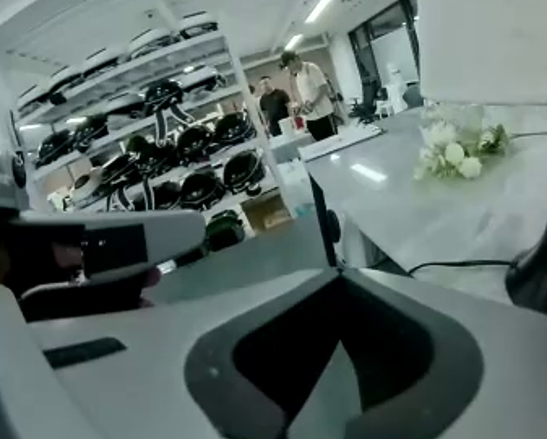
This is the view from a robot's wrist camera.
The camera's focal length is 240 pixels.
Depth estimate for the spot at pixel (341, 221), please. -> 117 centimetres.
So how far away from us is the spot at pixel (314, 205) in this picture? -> 215 centimetres.
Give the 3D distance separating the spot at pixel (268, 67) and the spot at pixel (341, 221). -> 519 centimetres.
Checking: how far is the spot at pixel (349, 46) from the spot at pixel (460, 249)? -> 559 centimetres.
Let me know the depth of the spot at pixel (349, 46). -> 421 centimetres.
